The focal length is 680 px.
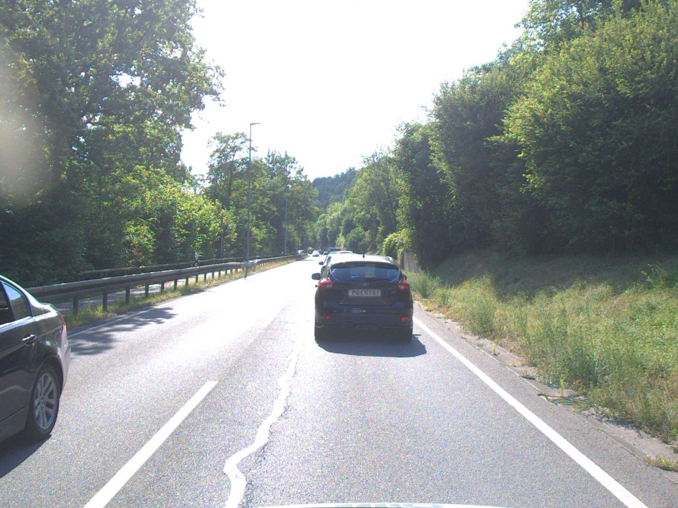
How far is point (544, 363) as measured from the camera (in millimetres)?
8708

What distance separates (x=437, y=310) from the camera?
18.1m

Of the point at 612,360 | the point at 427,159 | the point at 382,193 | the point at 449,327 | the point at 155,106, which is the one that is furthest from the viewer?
the point at 382,193

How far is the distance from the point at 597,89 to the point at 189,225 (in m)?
30.1

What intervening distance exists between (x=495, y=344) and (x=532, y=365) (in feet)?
8.58

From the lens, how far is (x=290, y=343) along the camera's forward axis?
1149 centimetres

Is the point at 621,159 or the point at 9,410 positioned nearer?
the point at 9,410

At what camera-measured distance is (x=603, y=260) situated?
16.9m

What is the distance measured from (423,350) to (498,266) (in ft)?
45.5

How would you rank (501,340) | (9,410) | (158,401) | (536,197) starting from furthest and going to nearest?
(536,197) > (501,340) > (158,401) > (9,410)

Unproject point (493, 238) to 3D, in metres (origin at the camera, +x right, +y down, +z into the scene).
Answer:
(6.51, -0.60, 28.64)

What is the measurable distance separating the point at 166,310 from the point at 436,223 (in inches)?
751

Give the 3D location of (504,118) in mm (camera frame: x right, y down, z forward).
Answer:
(5587, -4366, 22988)

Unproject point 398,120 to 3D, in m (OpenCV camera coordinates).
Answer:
(3.11, -6.69, 35.78)

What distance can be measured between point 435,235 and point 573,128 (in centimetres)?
1769

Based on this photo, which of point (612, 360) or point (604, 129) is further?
point (604, 129)

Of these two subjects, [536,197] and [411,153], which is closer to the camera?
[536,197]

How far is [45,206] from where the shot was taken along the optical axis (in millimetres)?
20790

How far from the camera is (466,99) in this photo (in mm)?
23917

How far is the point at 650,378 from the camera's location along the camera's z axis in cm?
773

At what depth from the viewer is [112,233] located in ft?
95.8

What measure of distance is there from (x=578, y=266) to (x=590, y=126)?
3.36m

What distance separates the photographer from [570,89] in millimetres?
16506
